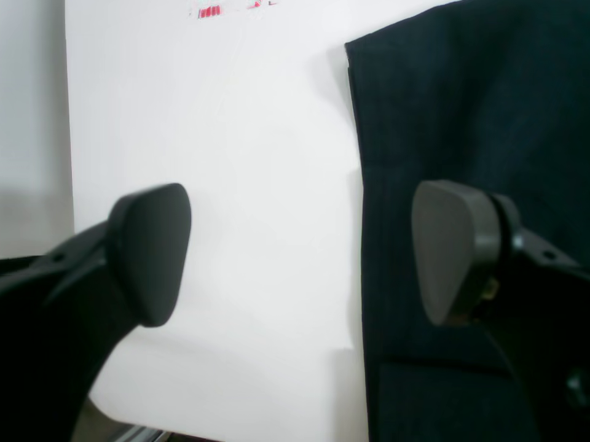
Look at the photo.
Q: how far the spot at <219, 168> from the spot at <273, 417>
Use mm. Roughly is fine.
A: 214 millimetres
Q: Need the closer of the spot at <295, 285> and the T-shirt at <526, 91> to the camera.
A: the T-shirt at <526, 91>
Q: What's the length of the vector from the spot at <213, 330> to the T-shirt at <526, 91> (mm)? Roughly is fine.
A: 295 millimetres
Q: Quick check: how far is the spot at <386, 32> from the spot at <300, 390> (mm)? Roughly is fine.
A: 275 millimetres
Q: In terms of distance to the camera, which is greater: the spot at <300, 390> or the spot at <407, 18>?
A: the spot at <300, 390>
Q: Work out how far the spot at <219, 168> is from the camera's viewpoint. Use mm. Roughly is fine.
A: 292 millimetres
